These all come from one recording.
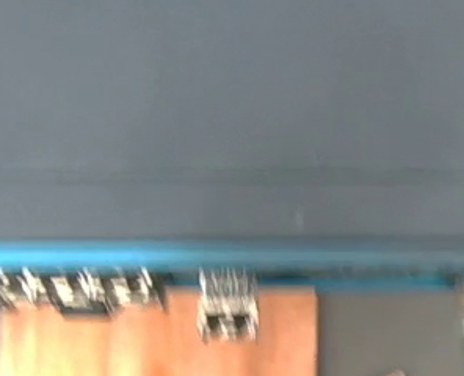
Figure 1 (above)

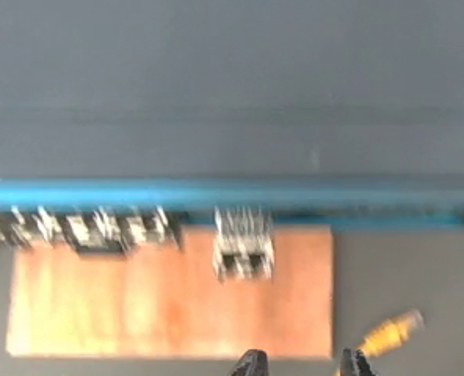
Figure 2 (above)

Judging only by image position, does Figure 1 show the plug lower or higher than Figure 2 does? Lower.
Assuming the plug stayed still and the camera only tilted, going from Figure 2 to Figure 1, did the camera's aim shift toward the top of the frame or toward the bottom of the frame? Toward the top of the frame.
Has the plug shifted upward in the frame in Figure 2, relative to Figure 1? Yes.
